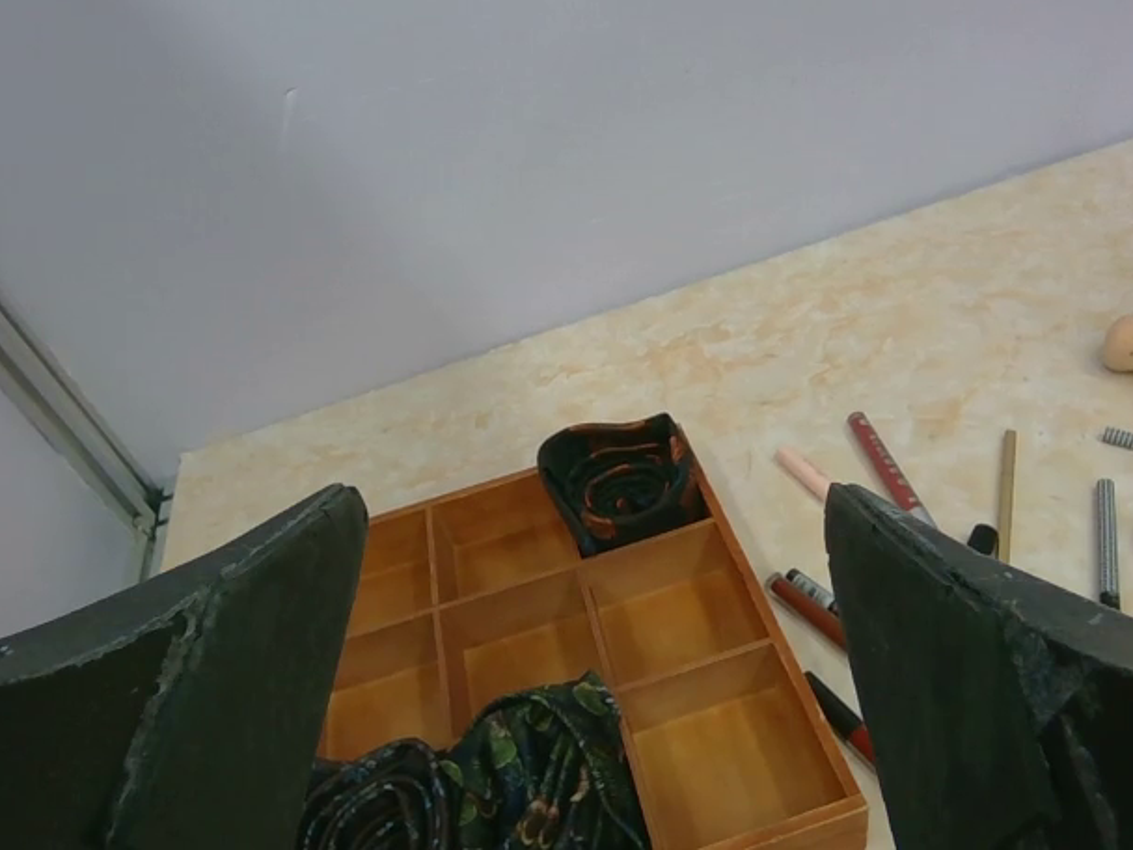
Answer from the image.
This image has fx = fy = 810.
* **the dark rolled fabric seen at (621, 479) width estimate (millimeters):** 84
* **less depth (the dark floral fabric seen at (507, 776) vs the dark rolled fabric seen at (621, 479)):** dark floral fabric
* **3D distance between the dark floral fabric seen at (507, 776) and the dark rolled fabric seen at (621, 479) (millimeters):** 204
